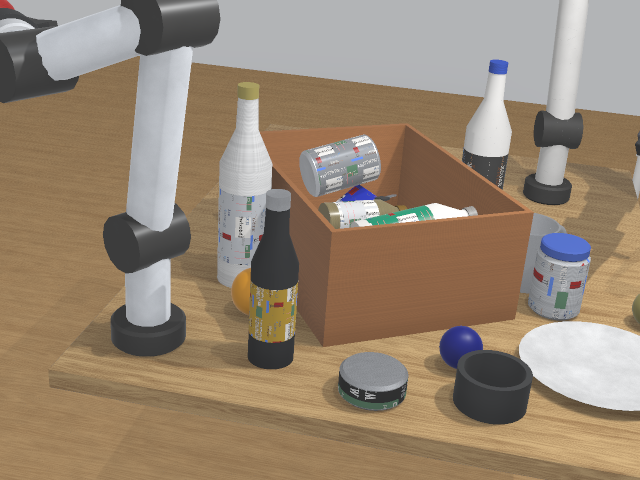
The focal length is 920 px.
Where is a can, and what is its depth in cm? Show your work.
Position in the image: (372, 381)
Opposite edges: (338, 381), (407, 381)
Apparent size = 407 - 338 = 69 px
Actual size: about 8.3 cm
Distance from the camera = focal length * actual size / apparent size = 920 * 8.3 / 69 = 110.7 cm
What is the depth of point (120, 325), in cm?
117.9
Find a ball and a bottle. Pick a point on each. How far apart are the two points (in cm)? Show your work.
Ball: pixel (458, 344), depth: about 117.1 cm
Bottle: pixel (273, 288), depth: about 112.3 cm
Gap in the image plane: about 24.5 cm
Depth gap = 117.1 - 112.3 = 4.8 cm
Straight-line distance = sqrt(gap in the image plane^2 + depth gap^2) = sqrt(24.5^2 + 4.8^2) = 25.0 cm
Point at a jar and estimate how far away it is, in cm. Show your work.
Position in the image: (559, 276)
Opposite edges: (551, 319), (568, 234)
Apparent size = sqrt((568 - 551)^2 + (319 - 234)^2) = 87 px
Actual size: about 12.7 cm
Distance from the camera = focal length * actual size / apparent size = 920 * 12.7 / 87 = 134.3 cm
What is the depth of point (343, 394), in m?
1.115
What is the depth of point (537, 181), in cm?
176.5
